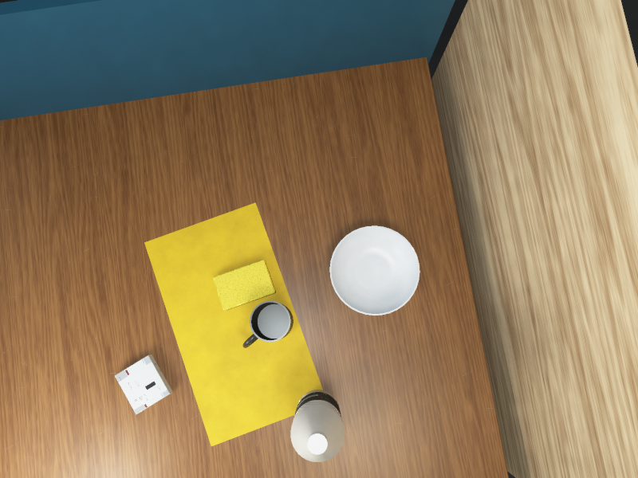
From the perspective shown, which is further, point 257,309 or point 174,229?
point 174,229

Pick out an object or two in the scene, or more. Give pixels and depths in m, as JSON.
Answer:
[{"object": "mug", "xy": [269, 323], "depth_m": 1.183}, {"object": "bottle", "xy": [317, 426], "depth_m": 0.888}]

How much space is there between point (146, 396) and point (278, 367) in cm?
26.8

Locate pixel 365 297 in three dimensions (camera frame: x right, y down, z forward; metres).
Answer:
(0.096, 0.121, 1.185)

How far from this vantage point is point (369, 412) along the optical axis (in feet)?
3.809

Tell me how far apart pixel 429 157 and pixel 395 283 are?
284 millimetres

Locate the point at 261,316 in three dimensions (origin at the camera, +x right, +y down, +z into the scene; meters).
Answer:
(-0.119, 0.161, 1.185)

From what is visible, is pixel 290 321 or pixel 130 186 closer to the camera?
pixel 290 321

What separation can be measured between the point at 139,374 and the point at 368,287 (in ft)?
1.627

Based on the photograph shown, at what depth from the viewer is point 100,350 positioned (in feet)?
3.870

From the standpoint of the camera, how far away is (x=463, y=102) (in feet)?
4.002

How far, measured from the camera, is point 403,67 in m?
1.267

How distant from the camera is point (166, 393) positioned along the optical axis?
44.95 inches

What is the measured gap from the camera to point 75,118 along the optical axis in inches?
49.29

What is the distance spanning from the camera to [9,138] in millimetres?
1246

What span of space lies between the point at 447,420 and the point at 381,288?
0.969 ft

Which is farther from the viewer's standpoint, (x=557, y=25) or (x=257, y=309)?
(x=257, y=309)

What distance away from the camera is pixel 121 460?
3.768ft
